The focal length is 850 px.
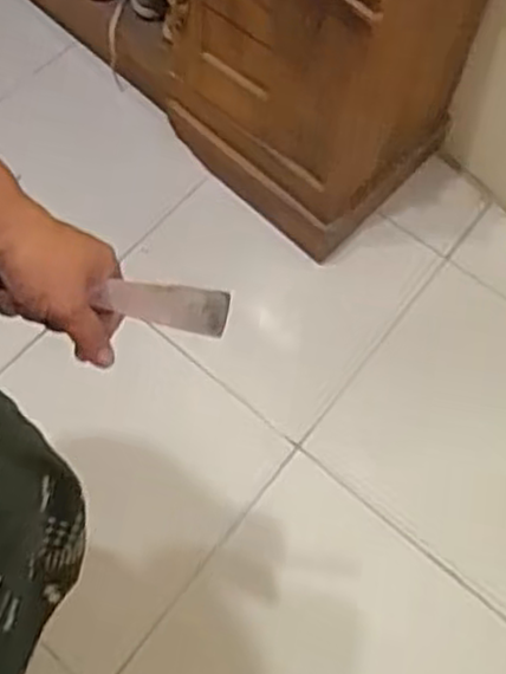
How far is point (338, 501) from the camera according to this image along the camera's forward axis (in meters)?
1.192

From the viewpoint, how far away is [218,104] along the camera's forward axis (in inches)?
47.08

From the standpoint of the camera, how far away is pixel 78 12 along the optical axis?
4.308 ft

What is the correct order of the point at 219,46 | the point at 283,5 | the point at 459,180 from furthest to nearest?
1. the point at 459,180
2. the point at 219,46
3. the point at 283,5

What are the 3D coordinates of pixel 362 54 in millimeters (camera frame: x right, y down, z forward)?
(127, -321, 935)

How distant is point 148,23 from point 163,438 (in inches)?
23.55

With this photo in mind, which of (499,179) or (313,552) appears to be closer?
(313,552)

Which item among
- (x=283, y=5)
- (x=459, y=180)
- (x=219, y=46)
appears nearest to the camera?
(x=283, y=5)

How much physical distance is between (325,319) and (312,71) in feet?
1.563

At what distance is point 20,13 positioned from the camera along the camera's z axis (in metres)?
1.420

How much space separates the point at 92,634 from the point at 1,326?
0.400 m

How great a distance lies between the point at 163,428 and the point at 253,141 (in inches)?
16.48

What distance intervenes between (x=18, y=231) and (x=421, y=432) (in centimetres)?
96.8

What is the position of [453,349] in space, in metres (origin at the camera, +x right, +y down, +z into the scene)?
(0.304, 0.013, 1.328)

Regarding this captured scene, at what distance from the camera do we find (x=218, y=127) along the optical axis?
1232 millimetres

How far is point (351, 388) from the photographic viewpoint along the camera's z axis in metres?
1.372

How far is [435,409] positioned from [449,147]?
0.420 metres

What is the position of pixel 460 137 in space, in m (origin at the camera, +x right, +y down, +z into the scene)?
(0.338, -0.323, 1.354)

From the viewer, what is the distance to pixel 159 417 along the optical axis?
119.9 cm

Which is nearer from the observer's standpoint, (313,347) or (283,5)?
(283,5)

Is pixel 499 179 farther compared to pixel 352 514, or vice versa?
pixel 499 179

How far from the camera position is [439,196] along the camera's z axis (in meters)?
1.352

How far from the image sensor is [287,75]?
3.471ft
